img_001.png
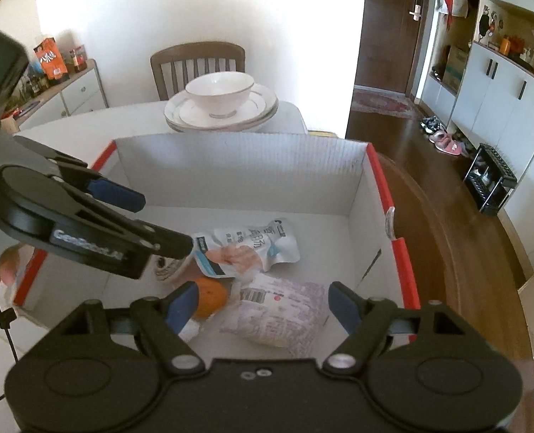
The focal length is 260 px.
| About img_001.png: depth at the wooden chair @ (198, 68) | 104.2 cm |
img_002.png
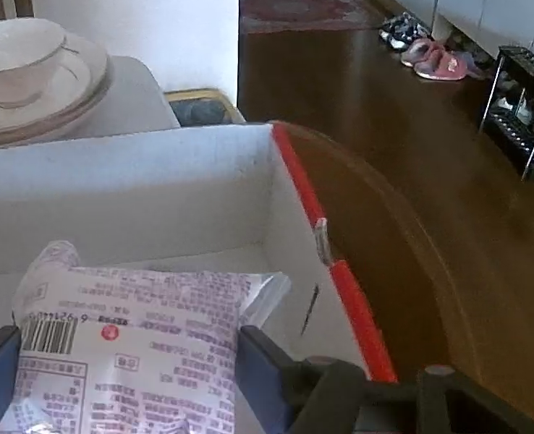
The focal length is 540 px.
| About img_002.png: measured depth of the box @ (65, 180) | 31.7 cm |
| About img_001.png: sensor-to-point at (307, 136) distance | 24.1 cm |
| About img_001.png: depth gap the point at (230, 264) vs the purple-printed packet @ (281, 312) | 6.8 cm |
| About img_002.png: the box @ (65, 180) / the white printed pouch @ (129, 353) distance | 21.9 cm |
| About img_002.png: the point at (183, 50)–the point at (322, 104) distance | 80.6 cm |
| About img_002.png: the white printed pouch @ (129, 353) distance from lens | 12.7 cm |
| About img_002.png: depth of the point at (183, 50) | 133.3 cm |
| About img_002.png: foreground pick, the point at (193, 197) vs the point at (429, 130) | the point at (193, 197) |
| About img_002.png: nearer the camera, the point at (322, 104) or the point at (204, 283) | the point at (204, 283) |
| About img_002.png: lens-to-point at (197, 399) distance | 12.8 cm |
